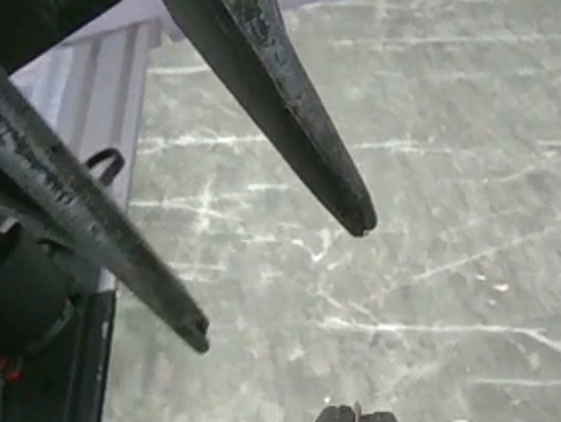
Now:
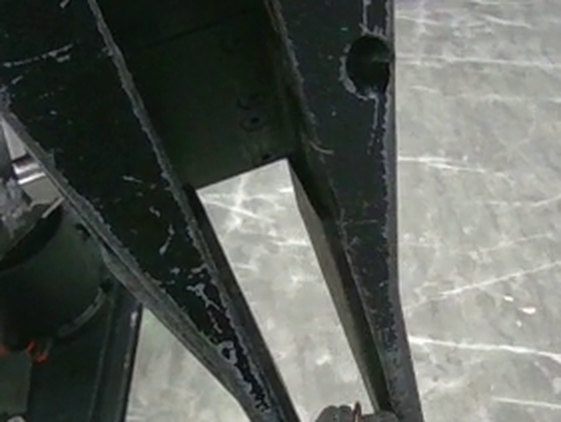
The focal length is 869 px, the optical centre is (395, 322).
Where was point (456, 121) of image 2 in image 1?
[420, 102]
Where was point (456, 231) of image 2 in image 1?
[424, 213]
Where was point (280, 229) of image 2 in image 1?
[248, 226]
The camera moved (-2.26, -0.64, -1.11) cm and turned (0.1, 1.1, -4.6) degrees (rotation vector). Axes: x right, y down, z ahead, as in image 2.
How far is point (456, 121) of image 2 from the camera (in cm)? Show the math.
Match in image 1: (420, 102)
Lens distortion: small
With the camera's turn undone = (420, 102) rotated by (-0.1, -1.1, 4.6) degrees = (421, 106)
Parallax in x = 421 − 456 = -35 px
Pixels from centre = 421 − 395 = 26 px
Depth = (focal length × move right − pixels from centre × move ahead) ÷ parallax = (869 × (-2.26) − 26 × (-1.11)) ÷ (-35) = (-1963.94 − (-28.86)) ÷ (-35) = -1935.08 ÷ (-35) = 55.3 cm
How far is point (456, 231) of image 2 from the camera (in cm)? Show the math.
Match in image 1: (424, 213)
Lens distortion: small
With the camera's turn undone = (424, 213) rotated by (-0.1, -1.1, 4.6) degrees = (416, 217)
Parallax in x = 416 − 456 = -40 px
Pixels from centre = 416 − 395 = 21 px
Depth = (focal length × move right − pixels from centre × move ahead) ÷ parallax = (869 × (-2.26) − 21 × (-1.11)) ÷ (-40) = (-1963.94 − (-23.31)) ÷ (-40) = -1940.63 ÷ (-40) = 48.5 cm
